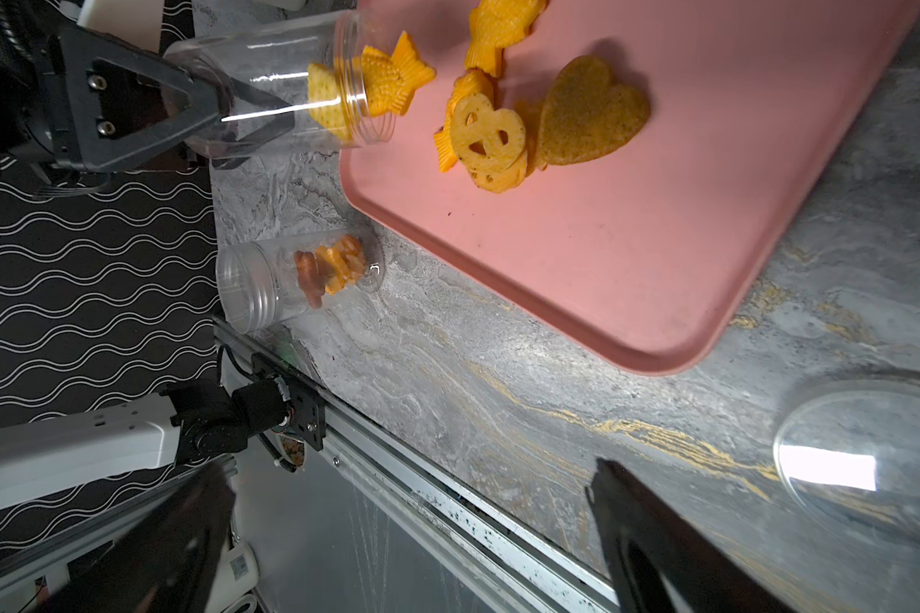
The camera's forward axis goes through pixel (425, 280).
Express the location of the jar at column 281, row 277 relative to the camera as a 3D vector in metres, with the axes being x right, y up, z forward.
(-0.103, -0.002, 0.287)
